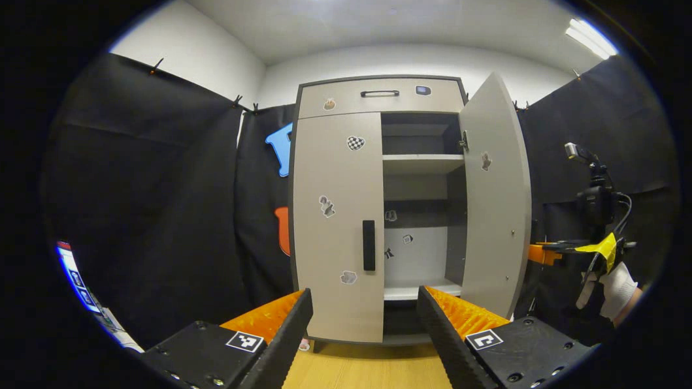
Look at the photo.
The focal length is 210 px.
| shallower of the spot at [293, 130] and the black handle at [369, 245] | the black handle at [369, 245] |
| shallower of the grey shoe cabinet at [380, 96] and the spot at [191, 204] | the grey shoe cabinet at [380, 96] |
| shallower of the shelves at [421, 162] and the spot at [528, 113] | the shelves at [421, 162] |
